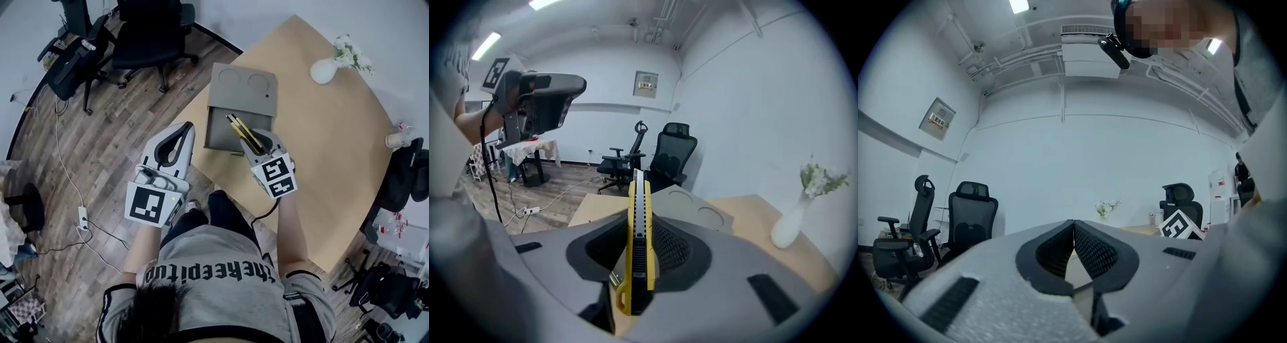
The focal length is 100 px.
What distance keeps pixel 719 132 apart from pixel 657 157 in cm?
81.4

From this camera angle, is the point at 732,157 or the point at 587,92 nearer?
the point at 732,157

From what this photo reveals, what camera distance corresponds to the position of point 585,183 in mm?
1736

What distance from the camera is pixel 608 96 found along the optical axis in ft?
5.824

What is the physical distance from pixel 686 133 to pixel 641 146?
1.322 metres

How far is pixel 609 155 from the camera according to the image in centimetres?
236.8

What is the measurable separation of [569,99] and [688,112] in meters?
1.818

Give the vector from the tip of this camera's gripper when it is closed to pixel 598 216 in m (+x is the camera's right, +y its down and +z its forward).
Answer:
(-0.112, 0.081, 0.144)

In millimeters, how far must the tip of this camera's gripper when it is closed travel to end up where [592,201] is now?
260

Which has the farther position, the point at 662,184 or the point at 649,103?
the point at 649,103

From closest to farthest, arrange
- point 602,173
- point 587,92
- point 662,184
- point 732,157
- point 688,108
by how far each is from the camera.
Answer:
point 732,157 < point 662,184 < point 602,173 < point 688,108 < point 587,92

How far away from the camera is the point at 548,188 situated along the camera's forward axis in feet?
4.454

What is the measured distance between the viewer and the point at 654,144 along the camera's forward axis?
88.80 inches

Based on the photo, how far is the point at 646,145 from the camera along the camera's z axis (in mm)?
2266

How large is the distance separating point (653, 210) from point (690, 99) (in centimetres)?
184.9

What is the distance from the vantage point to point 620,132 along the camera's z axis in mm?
2180

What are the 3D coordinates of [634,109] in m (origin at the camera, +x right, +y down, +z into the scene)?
(-0.152, -1.281, 1.989)

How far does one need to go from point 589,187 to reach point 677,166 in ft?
4.806

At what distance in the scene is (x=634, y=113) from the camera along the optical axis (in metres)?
2.031

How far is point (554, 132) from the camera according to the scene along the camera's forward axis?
201.1cm

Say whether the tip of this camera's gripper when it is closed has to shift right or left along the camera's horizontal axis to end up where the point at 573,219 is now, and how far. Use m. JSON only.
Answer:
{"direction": "left", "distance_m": 0.176}

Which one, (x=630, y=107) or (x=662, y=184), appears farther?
(x=630, y=107)

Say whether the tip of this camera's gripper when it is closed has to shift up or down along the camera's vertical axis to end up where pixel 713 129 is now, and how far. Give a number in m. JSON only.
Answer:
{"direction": "up", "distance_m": 0.490}

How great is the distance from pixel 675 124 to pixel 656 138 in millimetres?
1057

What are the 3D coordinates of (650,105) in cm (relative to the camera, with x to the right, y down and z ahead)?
(18.7, -129.0, 190.0)

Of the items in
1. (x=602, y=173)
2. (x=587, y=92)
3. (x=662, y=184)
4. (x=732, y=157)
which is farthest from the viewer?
(x=587, y=92)

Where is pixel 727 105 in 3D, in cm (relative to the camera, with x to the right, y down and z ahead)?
(84.6, -61.2, 72.0)
